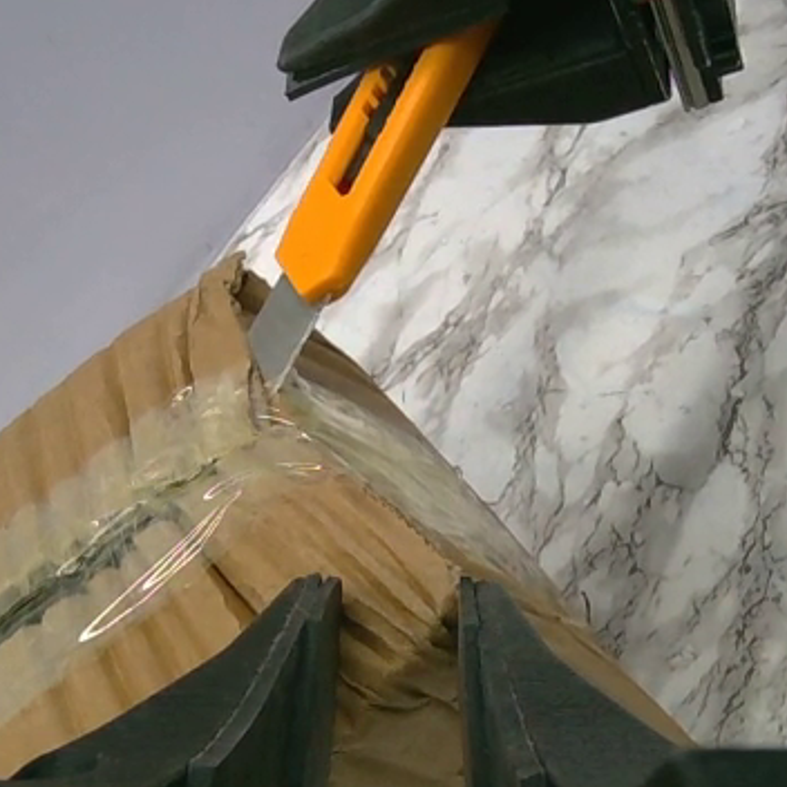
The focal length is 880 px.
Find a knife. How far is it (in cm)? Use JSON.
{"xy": [403, 101], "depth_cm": 20.5}
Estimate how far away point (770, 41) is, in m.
0.49
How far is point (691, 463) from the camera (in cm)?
37.3
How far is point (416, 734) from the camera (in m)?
0.15
